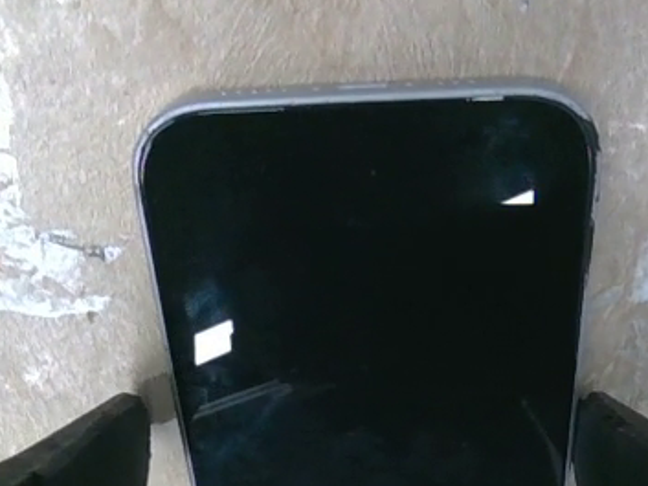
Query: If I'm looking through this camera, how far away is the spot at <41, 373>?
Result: about 5.9 in
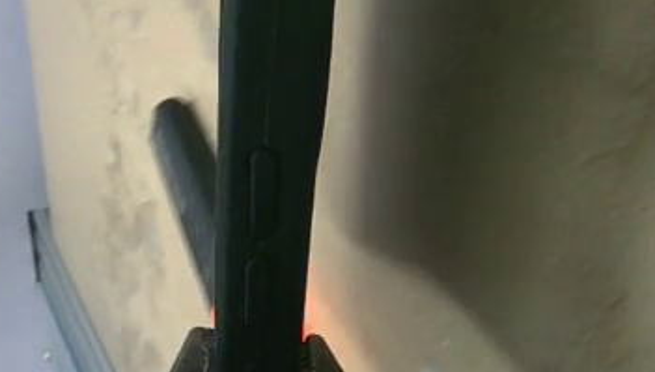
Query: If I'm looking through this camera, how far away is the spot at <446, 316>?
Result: about 6.3 in
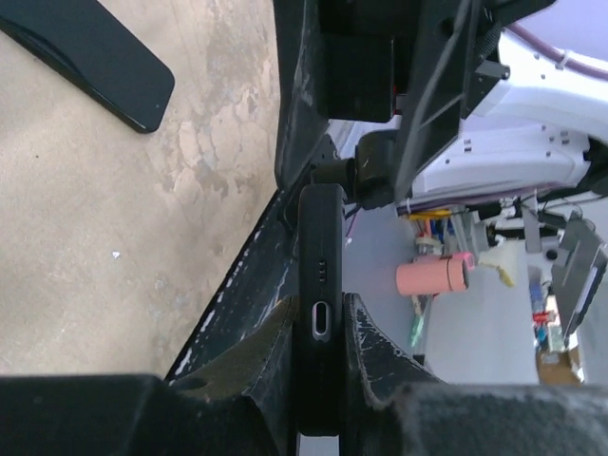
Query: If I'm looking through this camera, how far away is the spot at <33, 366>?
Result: about 10.3 in
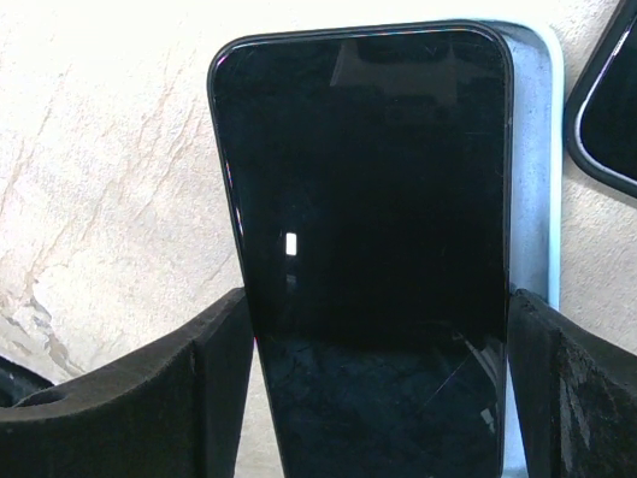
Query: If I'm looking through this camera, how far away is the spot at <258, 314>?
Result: about 5.8 in
